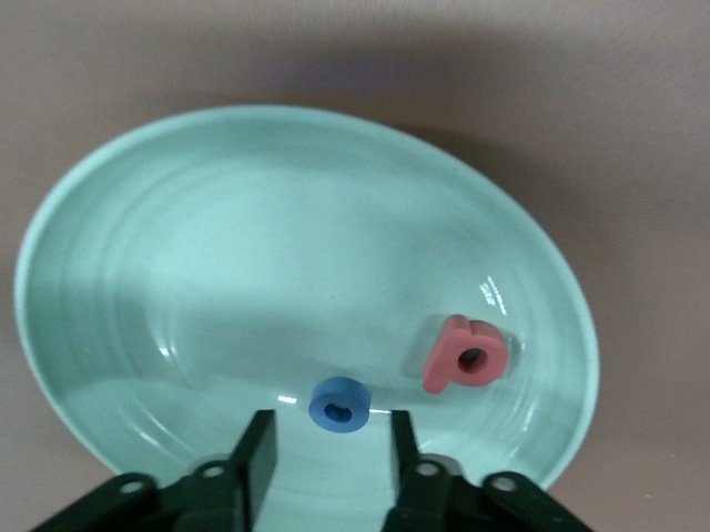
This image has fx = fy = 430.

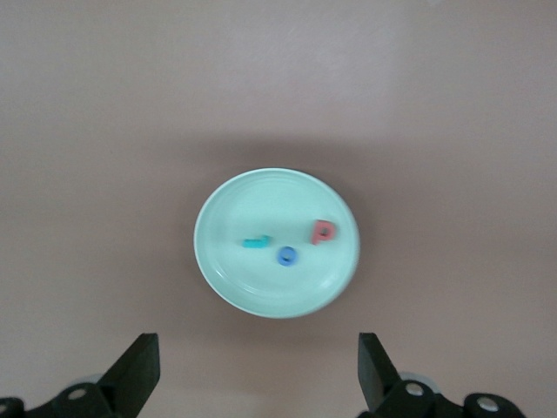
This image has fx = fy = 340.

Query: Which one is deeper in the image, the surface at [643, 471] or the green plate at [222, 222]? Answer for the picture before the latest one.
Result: surface at [643, 471]
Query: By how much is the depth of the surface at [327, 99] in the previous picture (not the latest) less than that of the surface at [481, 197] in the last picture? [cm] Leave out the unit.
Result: 27.7
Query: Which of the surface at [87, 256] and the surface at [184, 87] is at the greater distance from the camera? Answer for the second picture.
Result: surface at [87, 256]
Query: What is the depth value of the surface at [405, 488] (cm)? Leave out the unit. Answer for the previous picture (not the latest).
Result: 10.7
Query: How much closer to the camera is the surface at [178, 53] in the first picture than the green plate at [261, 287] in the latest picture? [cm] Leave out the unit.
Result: 32.5
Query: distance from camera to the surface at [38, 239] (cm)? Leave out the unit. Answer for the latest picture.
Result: 45.3
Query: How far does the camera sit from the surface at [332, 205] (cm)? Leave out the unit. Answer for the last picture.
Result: 40.6
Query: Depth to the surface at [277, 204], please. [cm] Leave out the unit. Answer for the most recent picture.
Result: 41.7
